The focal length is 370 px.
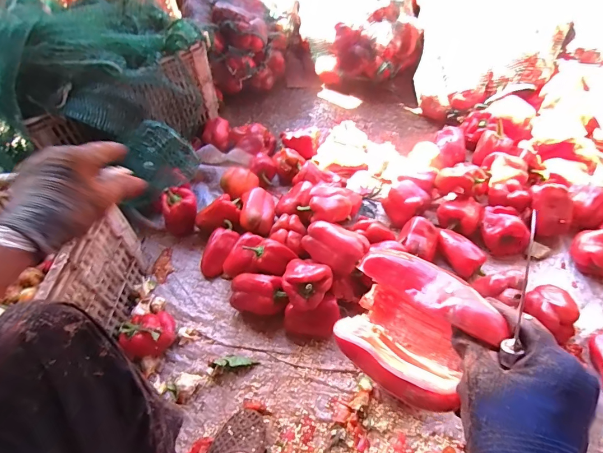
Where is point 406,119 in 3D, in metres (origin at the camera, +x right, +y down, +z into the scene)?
(0.333, -0.340, 1.187)

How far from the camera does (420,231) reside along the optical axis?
2.707ft

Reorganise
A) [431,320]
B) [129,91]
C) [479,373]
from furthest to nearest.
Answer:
1. [129,91]
2. [431,320]
3. [479,373]

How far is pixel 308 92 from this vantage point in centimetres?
131.3

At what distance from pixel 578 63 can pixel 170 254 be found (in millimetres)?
1164

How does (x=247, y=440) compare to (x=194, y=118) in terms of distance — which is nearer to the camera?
(x=247, y=440)

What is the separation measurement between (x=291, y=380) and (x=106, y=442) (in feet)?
1.379

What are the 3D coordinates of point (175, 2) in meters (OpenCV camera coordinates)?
(-0.471, -0.838, 1.393)

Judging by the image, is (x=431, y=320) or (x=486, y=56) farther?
(x=486, y=56)

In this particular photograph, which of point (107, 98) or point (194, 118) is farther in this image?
point (194, 118)

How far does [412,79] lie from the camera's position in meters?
1.217

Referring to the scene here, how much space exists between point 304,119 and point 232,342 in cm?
75.9

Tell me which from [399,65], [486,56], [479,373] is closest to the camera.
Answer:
[479,373]

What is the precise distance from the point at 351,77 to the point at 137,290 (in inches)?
36.93

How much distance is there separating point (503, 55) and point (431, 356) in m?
1.056

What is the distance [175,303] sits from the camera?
0.834 meters

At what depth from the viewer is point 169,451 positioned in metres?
0.452

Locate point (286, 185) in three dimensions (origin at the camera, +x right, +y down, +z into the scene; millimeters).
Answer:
(-43, -114, 1030)

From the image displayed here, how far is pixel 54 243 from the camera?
31.6 cm

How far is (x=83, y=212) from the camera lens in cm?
33.7

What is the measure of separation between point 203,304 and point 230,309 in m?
0.067

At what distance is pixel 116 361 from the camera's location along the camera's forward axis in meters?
0.382

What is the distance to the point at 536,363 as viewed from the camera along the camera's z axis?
22.5cm
